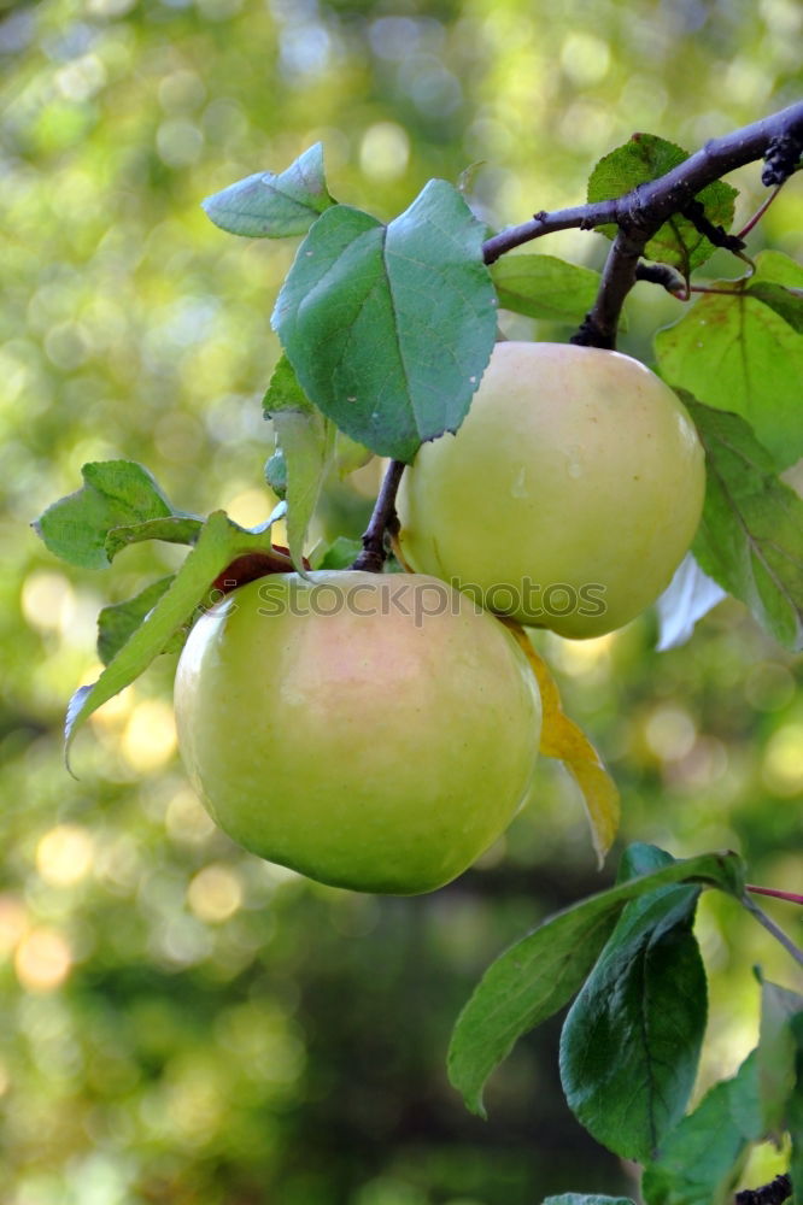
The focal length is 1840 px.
Q: Tell me if the yellow-green apple near 356,726 would slide into a 4.2 in opening without touching the sides.
A: yes
Q: How far does the camera sit from the green leaf near 638,1023?
A: I'd say 14.4 in.
Q: Depth comparison between the yellow leaf near 574,751 and the yellow-green apple near 356,726: which is farther?
A: The farther one is the yellow leaf.
Q: Find the distance between the large green leaf near 555,969 and the camera.
A: Approximately 14.3 in.
